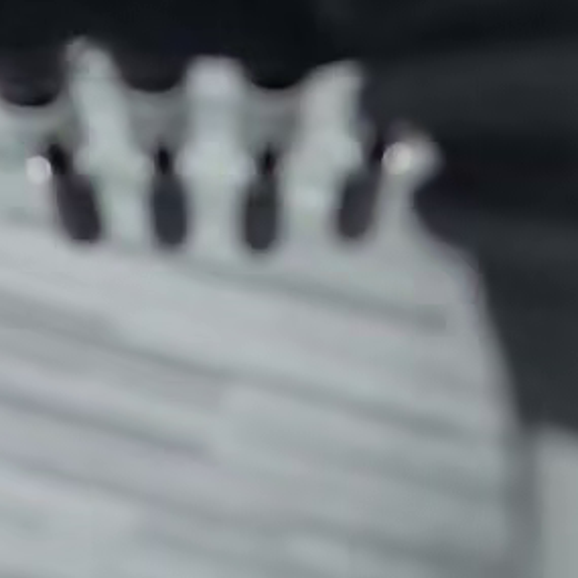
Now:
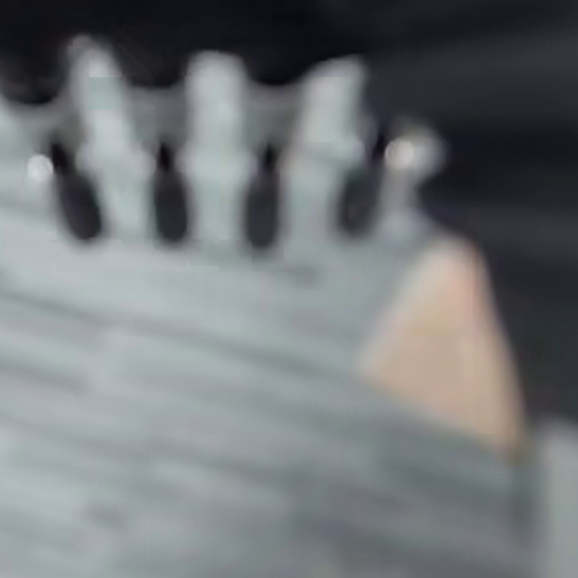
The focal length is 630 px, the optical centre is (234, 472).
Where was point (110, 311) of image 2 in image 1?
[232, 371]
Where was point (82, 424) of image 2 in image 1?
[210, 500]
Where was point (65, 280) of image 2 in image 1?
[180, 336]
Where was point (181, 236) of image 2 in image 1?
on the gripper
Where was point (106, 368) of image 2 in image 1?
[232, 436]
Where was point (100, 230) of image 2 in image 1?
on the gripper
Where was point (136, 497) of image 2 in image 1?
out of view
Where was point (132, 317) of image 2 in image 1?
[257, 379]
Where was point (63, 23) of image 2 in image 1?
on the gripper
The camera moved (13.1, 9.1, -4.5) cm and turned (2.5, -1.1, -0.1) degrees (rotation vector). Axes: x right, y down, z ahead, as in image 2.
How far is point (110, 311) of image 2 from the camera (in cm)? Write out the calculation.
Match in image 1: (232, 371)
Lens distortion: small
Corrected for the turn = (232, 371) rotated by (-2.5, 1.1, 0.1) degrees = (244, 399)
Disparity in x = 244 − 110 = 134 px
Pixels from centre = 244 − 234 = 10 px
Depth = (focal length × move right − pixels from centre × move ahead) / disparity = (630 × 13.1 − 10 × (-4.5)) / 134 = (8253 − (-45)) / 134 = 8298 / 134 = 61.9 cm
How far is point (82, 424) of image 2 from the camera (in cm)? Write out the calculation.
Match in image 1: (210, 500)
Lens distortion: small
Corrected for the turn = (210, 500) rotated by (-2.5, 1.1, 0.1) degrees = (222, 528)
Disparity in x = 222 − 82 = 140 px
Pixels from centre = 222 − 234 = -12 px
Depth = (focal length × move right − pixels from centre × move ahead) / disparity = (630 × 13.1 − (-12) × (-4.5)) / 140 = (8253 − 54) / 140 = 8199 / 140 = 58.6 cm
